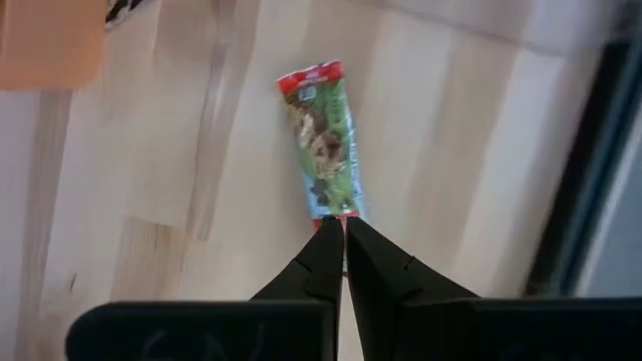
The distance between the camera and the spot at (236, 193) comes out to 20.8 centimeters.
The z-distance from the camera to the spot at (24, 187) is 20.3 centimeters.
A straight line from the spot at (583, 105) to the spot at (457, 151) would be 8.6 centimeters long.
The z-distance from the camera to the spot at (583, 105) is 20.7 centimeters.
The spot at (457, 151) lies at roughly 20.9 centimeters from the camera.
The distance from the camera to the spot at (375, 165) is 20.9 centimeters.
